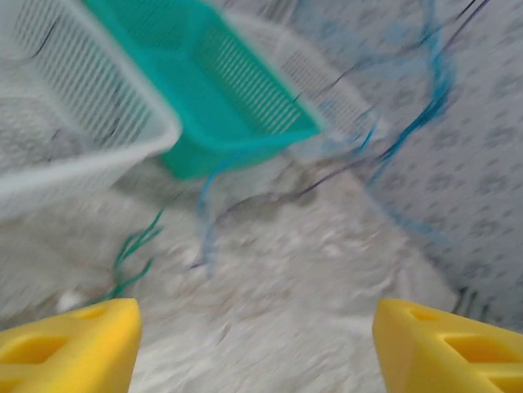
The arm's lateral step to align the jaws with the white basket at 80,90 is 20.6 centimeters to the left.
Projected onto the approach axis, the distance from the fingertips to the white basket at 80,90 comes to 33.6 centimeters.
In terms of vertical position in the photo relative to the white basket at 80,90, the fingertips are further down.
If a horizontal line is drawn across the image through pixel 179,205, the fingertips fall below it.
